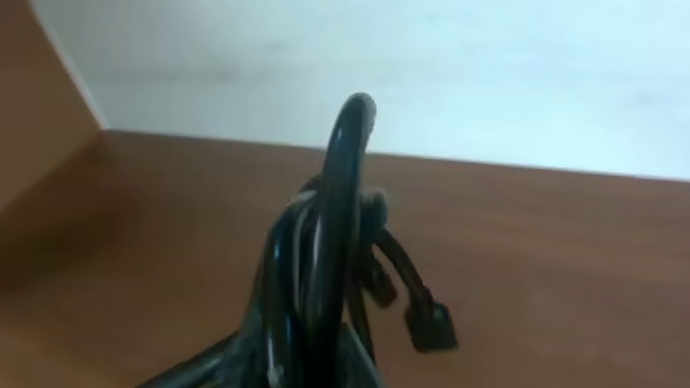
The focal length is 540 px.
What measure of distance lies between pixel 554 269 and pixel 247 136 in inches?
21.01

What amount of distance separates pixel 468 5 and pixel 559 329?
0.34m

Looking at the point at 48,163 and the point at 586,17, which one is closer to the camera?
the point at 586,17

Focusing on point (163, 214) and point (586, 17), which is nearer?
point (586, 17)

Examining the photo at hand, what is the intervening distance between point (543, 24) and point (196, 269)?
49.2 centimetres

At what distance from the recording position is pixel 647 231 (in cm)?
55.6

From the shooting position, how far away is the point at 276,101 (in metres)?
0.81

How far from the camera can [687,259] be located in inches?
20.54

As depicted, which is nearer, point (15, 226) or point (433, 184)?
point (433, 184)

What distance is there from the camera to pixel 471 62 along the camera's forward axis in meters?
0.62

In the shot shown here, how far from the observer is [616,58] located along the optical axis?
1.792 feet

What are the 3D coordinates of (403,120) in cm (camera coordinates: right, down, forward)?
(7.8, -9.9, 72.1)

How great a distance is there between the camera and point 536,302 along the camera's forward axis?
0.52 meters

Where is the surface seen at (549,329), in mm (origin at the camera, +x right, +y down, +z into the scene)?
(182, 120, 500)

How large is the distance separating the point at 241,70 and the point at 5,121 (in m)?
0.47

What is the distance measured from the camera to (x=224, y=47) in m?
0.79

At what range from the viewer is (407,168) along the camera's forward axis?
738mm

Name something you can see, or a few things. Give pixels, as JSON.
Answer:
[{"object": "small plug", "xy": [432, 330]}]
